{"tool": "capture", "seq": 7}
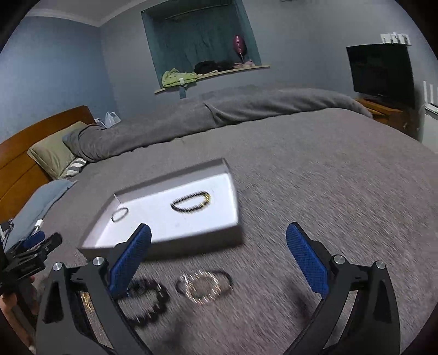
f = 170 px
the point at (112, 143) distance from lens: 0.86 metres
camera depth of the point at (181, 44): 2.10 metres
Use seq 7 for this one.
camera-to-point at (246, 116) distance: 0.69 metres
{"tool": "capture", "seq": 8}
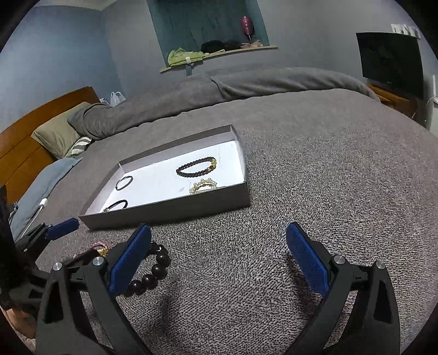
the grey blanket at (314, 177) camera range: 0.19 metres
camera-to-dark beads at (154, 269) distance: 0.14 metres
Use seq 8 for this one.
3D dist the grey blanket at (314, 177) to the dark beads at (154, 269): 0.22 metres
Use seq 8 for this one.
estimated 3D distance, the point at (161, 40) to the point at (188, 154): 2.40 metres
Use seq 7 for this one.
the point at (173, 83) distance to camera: 1.95 metres
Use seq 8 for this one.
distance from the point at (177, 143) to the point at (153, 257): 0.25 metres
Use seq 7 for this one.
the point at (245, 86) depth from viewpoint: 1.19 metres
